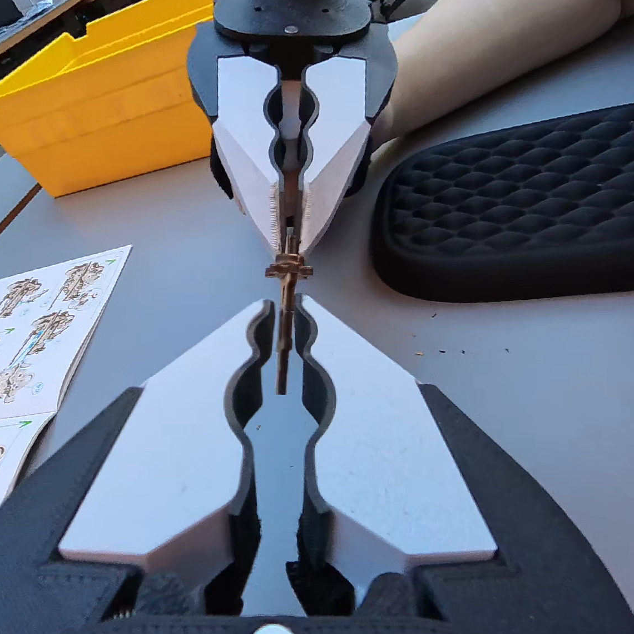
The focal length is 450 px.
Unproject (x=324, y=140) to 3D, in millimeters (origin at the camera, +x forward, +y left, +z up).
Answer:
(171, -2, 64)

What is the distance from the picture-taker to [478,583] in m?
0.06

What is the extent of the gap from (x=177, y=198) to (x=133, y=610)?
36.8 centimetres

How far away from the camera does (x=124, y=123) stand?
39.8cm

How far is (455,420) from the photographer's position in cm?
8.8

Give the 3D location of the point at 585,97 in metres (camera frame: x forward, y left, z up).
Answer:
(0.310, -0.171, 0.139)

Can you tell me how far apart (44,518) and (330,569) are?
114 mm

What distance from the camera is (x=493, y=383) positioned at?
185 mm

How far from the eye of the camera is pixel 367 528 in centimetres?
6.6

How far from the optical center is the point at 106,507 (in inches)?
2.64

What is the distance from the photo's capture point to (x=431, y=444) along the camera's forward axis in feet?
0.27

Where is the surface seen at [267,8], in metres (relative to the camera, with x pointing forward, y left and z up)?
(0.212, 0.024, 0.140)

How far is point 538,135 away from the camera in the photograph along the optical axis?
264mm

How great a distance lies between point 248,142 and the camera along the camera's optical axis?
0.556 ft
